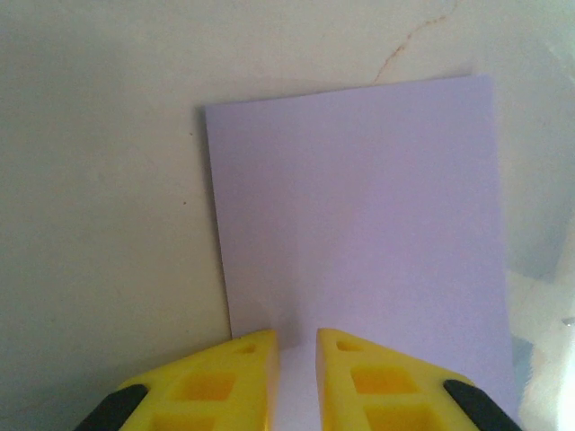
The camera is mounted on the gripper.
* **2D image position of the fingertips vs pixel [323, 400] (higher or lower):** higher
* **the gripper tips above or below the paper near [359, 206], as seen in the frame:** below
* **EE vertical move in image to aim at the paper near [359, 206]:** up
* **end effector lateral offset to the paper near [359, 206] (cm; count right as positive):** 1.9
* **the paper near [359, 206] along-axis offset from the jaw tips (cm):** 2.2
